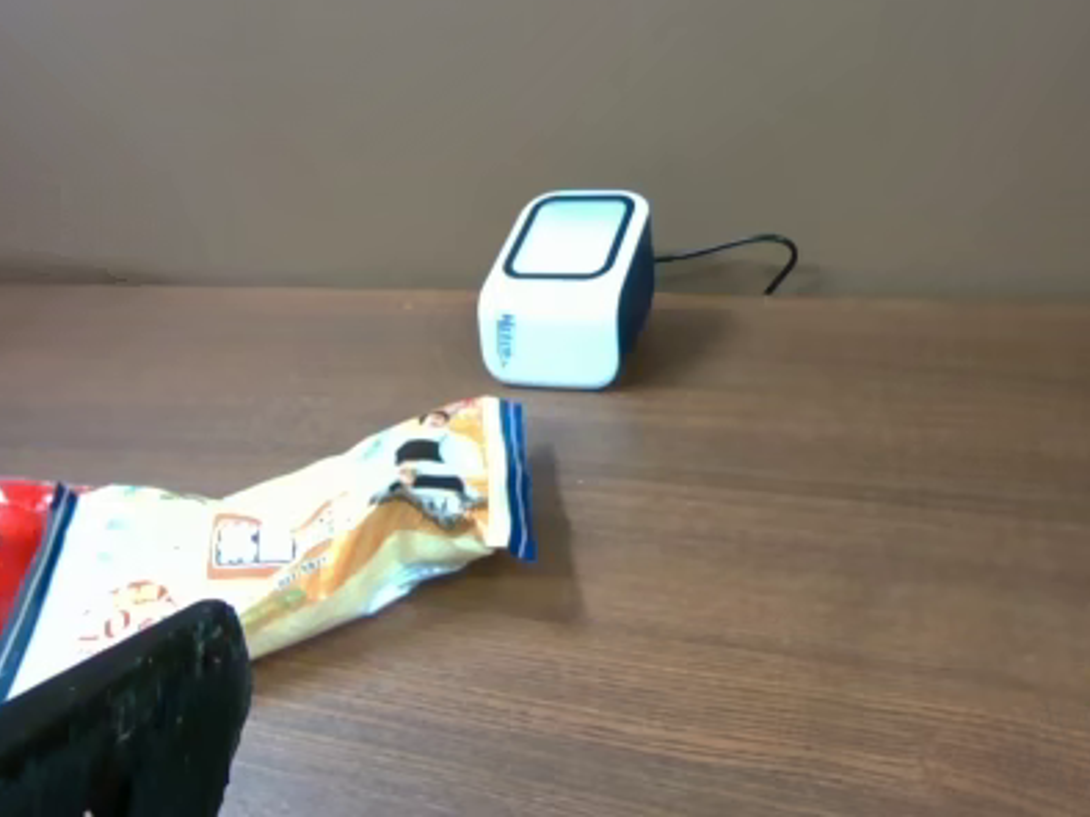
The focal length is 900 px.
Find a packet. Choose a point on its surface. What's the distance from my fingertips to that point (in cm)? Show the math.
Where the fingertips would meet: at (676, 646), depth ≈ 9.5 cm
Packet: at (315, 545), depth ≈ 35.8 cm
Forward = object depth - fingertip depth = 35.8 - 9.5 = 26.3 cm
Right of the fingertips ≈ -14.5 cm
Down from the fingertips ≈ 5.6 cm
Total distance = sqrt(forward^2 + right^2 + down^2) = sqrt(26.3^2 + (-14.5)^2 + 5.6^2) = 30.5 cm
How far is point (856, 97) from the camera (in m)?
0.576
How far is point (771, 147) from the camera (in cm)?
60.5
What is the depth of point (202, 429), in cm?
54.0
